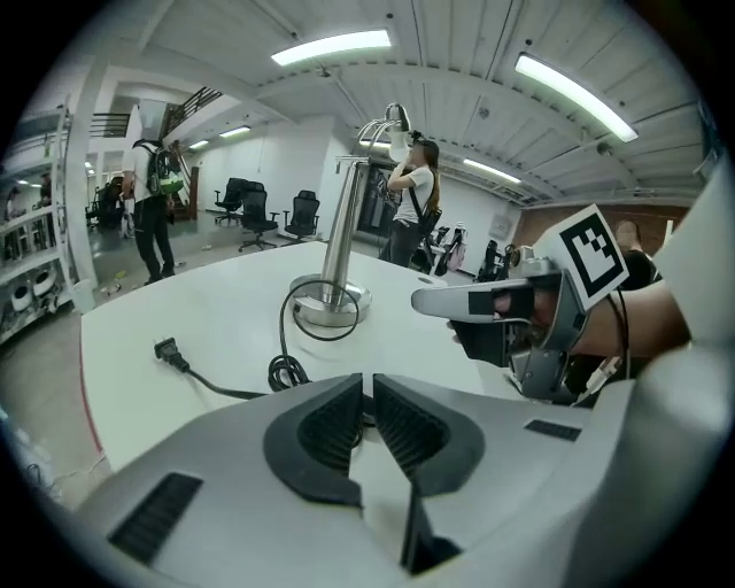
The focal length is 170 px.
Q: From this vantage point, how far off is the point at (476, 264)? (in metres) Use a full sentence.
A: In camera coordinates, the point at (476, 264) has a depth of 4.294 metres.
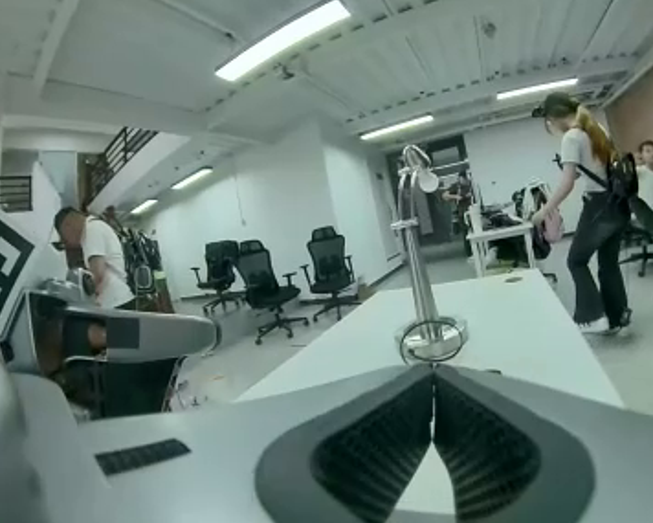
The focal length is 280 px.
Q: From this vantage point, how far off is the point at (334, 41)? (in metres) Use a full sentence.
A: In camera coordinates, the point at (334, 41) has a depth of 2.228 metres.
